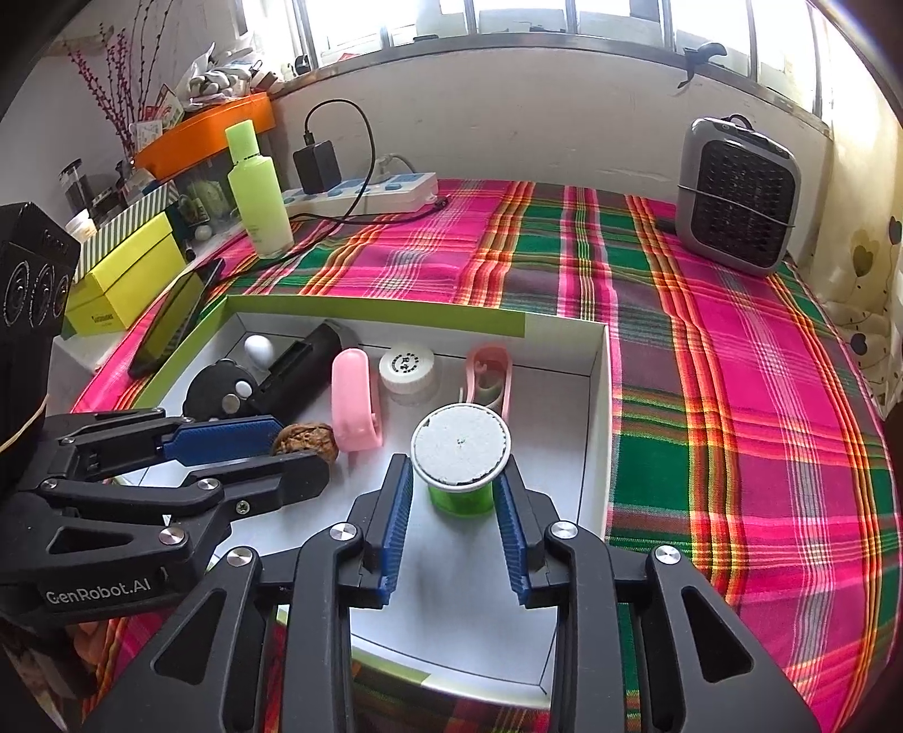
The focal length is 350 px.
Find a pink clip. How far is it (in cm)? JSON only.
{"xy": [355, 418], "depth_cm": 14.1}
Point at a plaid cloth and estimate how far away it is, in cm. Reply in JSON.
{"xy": [738, 467], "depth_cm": 12.0}
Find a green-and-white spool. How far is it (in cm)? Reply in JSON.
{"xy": [462, 444], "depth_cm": 11.5}
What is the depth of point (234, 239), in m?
0.413
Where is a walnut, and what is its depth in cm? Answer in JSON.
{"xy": [308, 436], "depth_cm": 13.6}
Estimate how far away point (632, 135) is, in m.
0.346
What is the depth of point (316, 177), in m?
0.364
